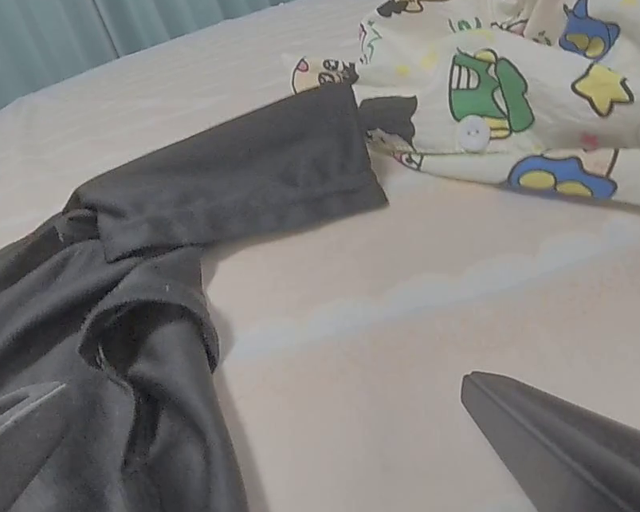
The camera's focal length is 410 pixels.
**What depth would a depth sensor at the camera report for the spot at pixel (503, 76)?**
163 millimetres

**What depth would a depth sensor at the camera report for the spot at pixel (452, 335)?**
129 millimetres

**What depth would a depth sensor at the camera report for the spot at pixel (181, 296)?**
138 millimetres

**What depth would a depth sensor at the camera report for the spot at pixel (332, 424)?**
116 millimetres

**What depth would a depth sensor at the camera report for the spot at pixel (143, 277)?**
143 millimetres

